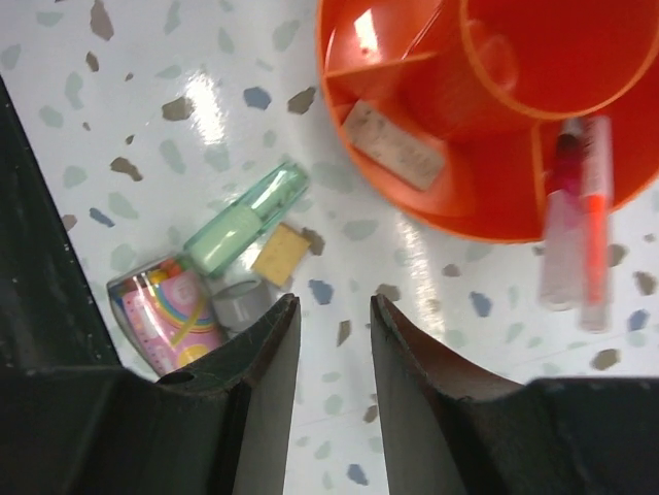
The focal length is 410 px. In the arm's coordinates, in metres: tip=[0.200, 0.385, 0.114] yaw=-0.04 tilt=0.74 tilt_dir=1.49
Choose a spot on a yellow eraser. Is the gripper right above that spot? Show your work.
Yellow eraser: pixel (282, 253)
Where the gripper would land: (329, 259)
Offset right in the image ≈ -0.028 m
Offset up in the image ≈ 0.006 m
Image right, in the arm's axes = (cos(yaw), sin(yaw)) = (cos(-0.04), sin(-0.04)) = (0.999, -0.040)
Image up, in the arm's axes = (-sin(yaw), cos(yaw)) = (0.040, 0.999)
Move = offset right × image right + offset up × image up = -0.028 × (0.999, -0.040) + 0.006 × (0.040, 0.999) = (-0.028, 0.007) m
New position = tip + move = (0.200, 0.385) + (-0.028, 0.007) = (0.172, 0.392) m
Length of the move = √((-0.028)² + 0.007²) = 0.029 m
Lined up (within 0.02 m)? 0.029 ≥ 0.02, so no
